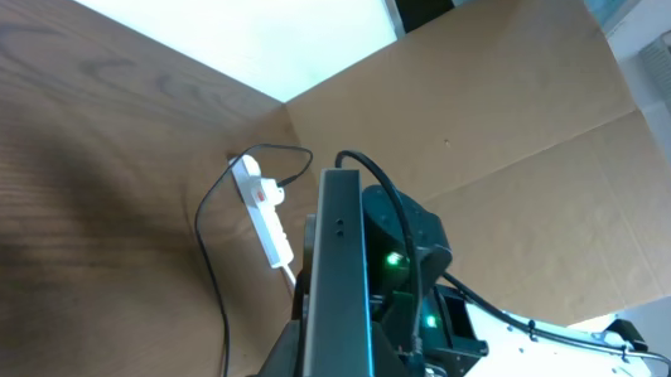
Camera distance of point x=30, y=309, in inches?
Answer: Roughly 12.8 in.
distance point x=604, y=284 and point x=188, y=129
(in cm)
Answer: Approximately 93.8 cm.
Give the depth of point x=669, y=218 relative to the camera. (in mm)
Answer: I'd say 871 mm.
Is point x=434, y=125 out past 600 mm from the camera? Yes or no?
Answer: Yes
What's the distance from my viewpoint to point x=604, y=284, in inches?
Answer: The depth is 35.8 in.
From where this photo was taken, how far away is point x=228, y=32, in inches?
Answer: I'd say 29.3 in.
